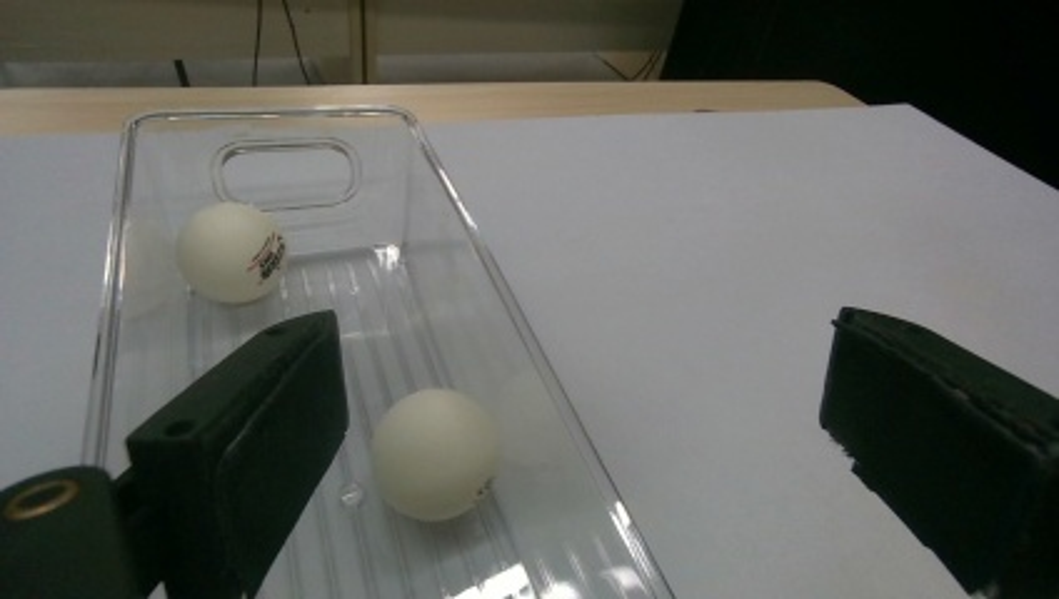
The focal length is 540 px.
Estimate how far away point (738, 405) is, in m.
0.236
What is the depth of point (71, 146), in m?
0.275
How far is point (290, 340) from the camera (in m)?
0.078
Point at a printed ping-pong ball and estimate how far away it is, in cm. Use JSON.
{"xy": [231, 240], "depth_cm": 20.1}
